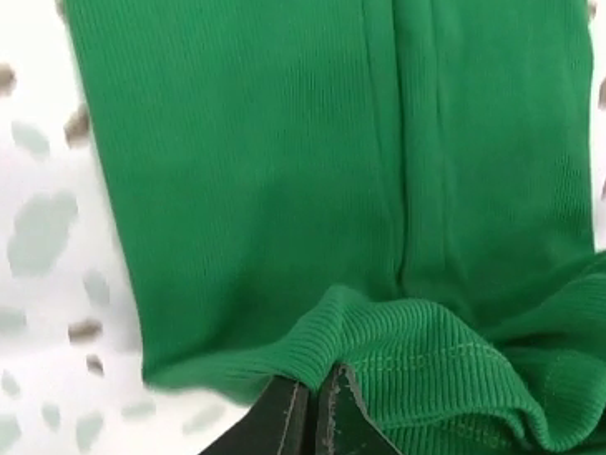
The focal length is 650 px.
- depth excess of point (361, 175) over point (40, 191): 34 millimeters
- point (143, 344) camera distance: 219 millimeters
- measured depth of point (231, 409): 238 millimeters
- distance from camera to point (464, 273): 250 millimeters
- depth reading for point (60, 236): 202 millimeters
